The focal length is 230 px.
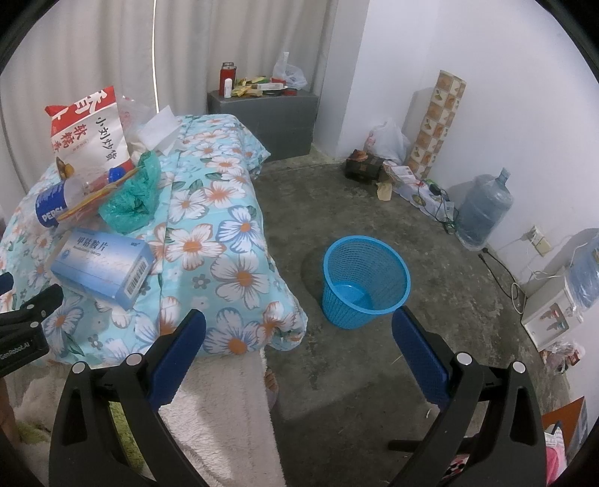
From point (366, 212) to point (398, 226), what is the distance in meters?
0.177

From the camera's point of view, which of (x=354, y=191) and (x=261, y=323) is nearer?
(x=261, y=323)

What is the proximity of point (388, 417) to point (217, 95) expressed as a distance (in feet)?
5.133

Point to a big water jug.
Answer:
[483,210]

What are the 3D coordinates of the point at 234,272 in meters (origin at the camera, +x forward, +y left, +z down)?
(0.231, 0.065, 0.025)

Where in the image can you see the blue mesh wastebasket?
(365,281)

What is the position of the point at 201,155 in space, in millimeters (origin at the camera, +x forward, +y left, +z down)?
(380, 178, -173)

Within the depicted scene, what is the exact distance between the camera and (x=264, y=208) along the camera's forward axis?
1033mm

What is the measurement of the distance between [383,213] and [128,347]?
1.166 m

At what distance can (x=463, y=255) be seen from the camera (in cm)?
100.5

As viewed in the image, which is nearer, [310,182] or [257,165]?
[257,165]

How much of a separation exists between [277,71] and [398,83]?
2.500ft

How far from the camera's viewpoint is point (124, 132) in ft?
0.872

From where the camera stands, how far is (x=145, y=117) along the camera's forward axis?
277 mm

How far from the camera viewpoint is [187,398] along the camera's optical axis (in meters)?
0.173

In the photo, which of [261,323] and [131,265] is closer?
[131,265]

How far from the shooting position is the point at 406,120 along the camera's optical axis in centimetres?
135.3

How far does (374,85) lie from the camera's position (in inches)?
41.52

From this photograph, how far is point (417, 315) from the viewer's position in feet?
2.495

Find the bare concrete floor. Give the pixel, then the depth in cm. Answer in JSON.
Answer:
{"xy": [374, 375], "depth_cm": 61.2}
